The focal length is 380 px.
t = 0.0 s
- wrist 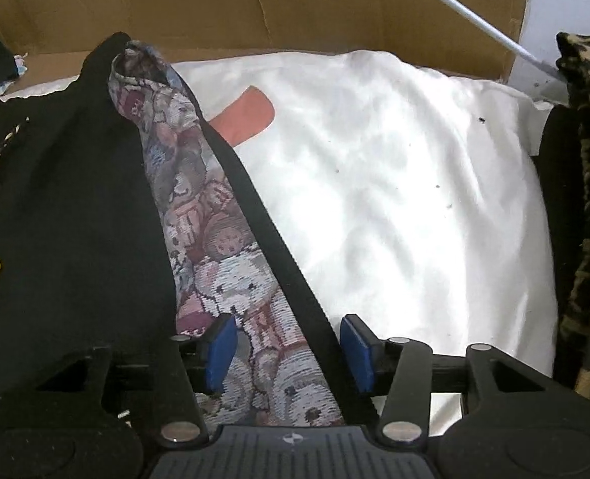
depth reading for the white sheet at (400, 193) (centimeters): 19.9
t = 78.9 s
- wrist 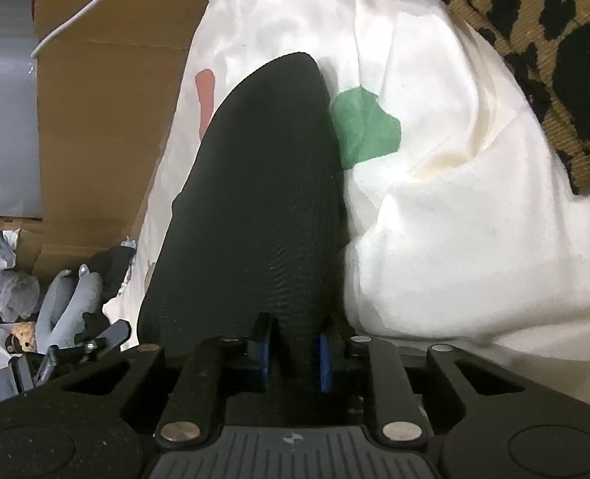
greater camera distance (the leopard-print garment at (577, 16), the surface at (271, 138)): surface at (271, 138)
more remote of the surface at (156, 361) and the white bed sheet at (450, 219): white bed sheet at (450, 219)
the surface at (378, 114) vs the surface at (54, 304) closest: surface at (378, 114)
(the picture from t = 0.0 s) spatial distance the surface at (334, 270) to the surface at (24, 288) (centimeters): 19.9
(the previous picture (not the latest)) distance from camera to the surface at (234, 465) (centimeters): 4.9
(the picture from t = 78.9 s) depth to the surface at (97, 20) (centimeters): 34.6
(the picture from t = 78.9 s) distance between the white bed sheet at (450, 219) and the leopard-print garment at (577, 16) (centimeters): 7.2
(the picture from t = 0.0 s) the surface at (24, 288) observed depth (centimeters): 20.0
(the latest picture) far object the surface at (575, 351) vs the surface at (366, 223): surface at (366, 223)
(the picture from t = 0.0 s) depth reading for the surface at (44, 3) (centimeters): 40.8
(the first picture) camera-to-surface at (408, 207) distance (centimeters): 19.4
